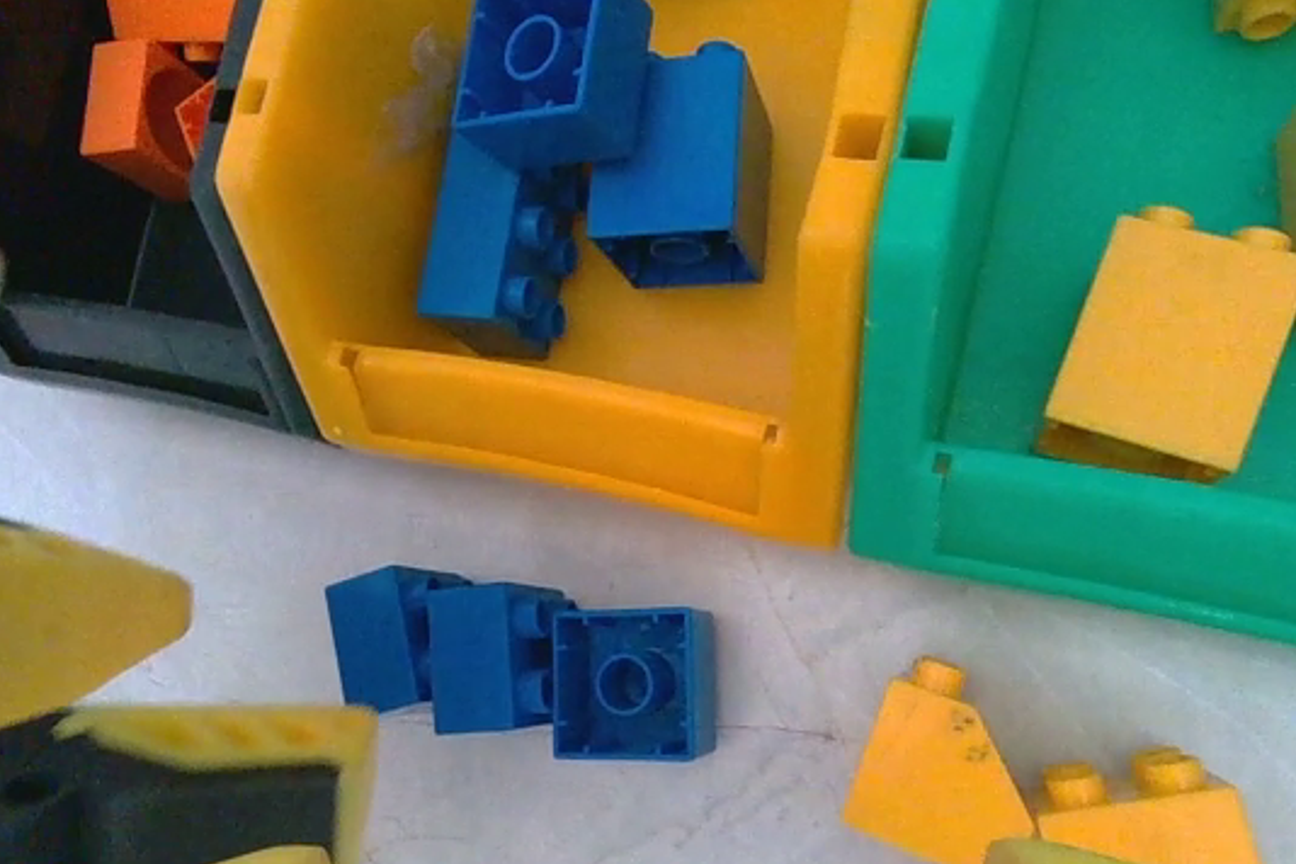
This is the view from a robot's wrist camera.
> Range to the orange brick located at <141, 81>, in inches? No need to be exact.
10 in.
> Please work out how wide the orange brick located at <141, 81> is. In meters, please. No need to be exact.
0.02 m.
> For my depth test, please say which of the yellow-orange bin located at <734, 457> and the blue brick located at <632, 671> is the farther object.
The blue brick.
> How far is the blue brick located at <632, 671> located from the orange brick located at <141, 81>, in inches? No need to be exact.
8 in.
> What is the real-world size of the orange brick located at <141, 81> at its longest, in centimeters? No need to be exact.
4 cm.
